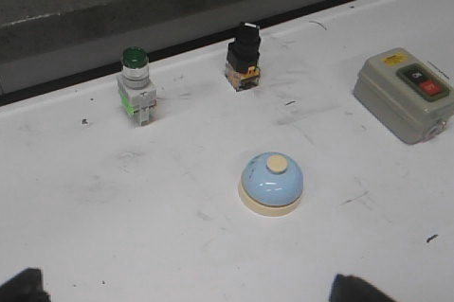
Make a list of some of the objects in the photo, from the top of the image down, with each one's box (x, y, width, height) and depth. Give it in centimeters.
1. green push button switch: [122, 46, 27, 23], 44.3 cm
2. black push button switch: [402, 65, 26, 19], 49.4 cm

